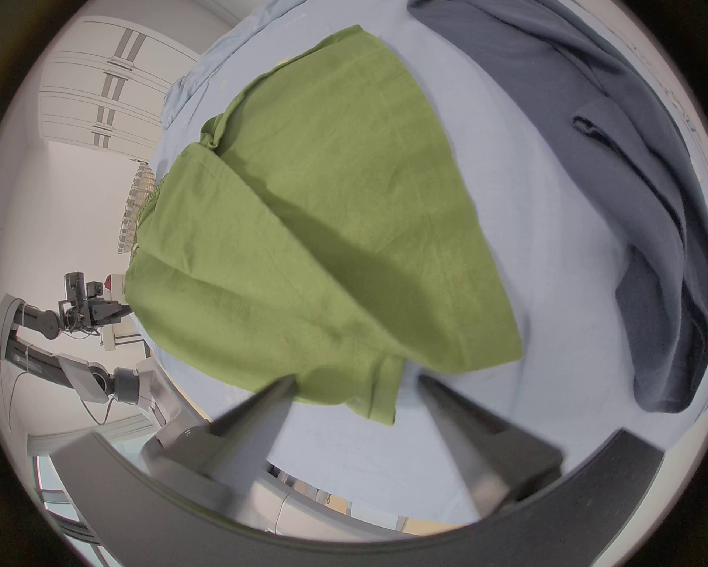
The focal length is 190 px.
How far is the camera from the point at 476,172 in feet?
0.237

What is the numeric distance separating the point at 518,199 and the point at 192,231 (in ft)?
0.784

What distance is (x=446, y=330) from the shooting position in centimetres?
7.8

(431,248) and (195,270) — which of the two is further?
(195,270)

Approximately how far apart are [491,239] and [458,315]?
0.036m

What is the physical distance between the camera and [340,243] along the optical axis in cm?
9.9

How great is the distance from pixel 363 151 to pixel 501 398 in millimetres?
146

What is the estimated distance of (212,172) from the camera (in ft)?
0.444

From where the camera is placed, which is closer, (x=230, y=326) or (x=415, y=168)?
(x=415, y=168)

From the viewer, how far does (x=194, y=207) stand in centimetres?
14.2

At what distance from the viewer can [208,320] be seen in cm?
13.9

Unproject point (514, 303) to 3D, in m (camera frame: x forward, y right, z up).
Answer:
(0.066, 0.068, -0.008)

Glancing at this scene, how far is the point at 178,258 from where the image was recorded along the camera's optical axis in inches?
5.66

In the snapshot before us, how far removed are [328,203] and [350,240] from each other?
27mm

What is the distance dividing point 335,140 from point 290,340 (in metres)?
0.131

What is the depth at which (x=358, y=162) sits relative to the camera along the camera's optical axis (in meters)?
0.097

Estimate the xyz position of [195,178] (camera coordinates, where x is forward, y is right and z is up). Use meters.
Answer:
(0.143, -0.160, 0.106)

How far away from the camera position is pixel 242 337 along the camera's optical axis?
128 mm

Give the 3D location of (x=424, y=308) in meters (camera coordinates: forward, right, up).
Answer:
(0.082, 0.032, -0.011)

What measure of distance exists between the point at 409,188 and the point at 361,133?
0.168ft
